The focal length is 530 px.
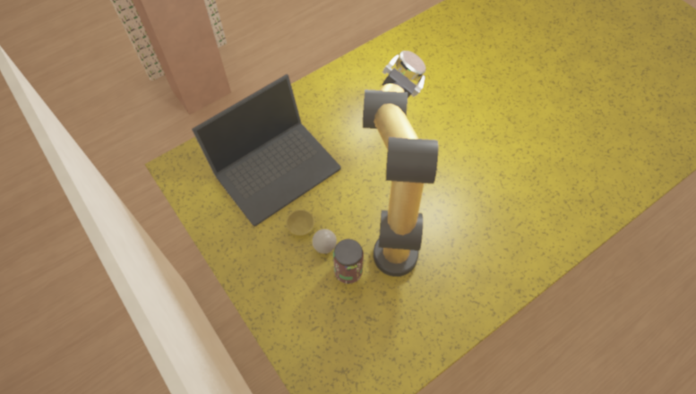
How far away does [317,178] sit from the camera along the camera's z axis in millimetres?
1585

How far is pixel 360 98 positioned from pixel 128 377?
149.0 centimetres

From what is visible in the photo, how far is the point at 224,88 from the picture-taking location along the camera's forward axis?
2.84m

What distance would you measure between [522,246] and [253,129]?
2.760 feet

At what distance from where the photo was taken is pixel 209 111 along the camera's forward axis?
9.334 feet

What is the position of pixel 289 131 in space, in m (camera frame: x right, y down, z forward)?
(-0.184, -0.207, 1.669)

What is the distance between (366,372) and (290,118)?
781 mm

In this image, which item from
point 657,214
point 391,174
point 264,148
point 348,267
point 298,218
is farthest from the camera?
point 657,214

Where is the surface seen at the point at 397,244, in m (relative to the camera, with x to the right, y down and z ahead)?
(0.120, 0.117, 1.301)

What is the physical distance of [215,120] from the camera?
146.6 cm

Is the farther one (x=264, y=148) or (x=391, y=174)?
(x=264, y=148)

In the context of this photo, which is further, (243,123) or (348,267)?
(243,123)

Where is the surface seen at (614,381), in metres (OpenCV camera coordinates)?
(1.075, 0.744, 2.181)

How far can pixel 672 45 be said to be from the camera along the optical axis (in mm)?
1855

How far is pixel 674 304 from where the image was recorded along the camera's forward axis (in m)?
2.33

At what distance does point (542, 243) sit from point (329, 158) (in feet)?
2.17

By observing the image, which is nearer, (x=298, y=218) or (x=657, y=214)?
(x=298, y=218)

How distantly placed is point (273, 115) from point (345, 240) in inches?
18.84

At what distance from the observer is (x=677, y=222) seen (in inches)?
99.35

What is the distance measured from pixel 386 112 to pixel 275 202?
49.1cm

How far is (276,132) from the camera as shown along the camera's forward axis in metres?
1.64

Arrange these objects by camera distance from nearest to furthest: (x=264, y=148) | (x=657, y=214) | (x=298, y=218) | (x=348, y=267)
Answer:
1. (x=348, y=267)
2. (x=298, y=218)
3. (x=264, y=148)
4. (x=657, y=214)

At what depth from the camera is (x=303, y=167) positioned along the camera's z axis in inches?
63.12
